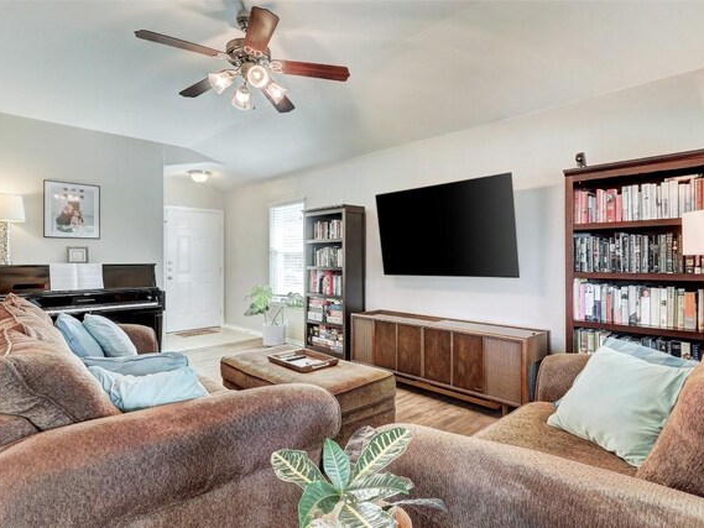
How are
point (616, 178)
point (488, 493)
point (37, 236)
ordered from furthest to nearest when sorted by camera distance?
1. point (37, 236)
2. point (616, 178)
3. point (488, 493)

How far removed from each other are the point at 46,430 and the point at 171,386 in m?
0.38

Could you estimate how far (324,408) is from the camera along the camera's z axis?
147cm

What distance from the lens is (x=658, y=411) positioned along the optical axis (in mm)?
1347

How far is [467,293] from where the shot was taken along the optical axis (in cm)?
366

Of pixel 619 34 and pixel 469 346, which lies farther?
pixel 469 346

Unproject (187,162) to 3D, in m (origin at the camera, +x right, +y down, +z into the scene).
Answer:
(-2.08, -1.29, 5.28)

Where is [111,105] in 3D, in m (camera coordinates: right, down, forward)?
(-2.30, -1.52, 4.01)

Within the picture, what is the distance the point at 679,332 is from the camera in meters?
2.36

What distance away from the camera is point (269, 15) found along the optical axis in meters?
2.10

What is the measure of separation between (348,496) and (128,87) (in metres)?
4.09

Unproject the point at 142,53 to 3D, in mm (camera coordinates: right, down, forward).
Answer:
(-1573, -1584, 3145)

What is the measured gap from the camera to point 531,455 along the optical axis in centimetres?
99

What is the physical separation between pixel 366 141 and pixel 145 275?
2.93 meters

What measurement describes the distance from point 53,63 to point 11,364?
319 cm

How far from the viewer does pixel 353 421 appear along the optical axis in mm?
2270

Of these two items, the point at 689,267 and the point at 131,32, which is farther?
the point at 131,32

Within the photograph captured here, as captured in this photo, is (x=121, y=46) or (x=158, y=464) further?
(x=121, y=46)

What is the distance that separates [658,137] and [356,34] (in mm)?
2093

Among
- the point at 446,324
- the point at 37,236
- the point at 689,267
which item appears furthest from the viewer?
the point at 37,236

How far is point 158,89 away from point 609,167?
12.1ft

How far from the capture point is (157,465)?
1142 millimetres

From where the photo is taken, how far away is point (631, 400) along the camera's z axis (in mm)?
1418
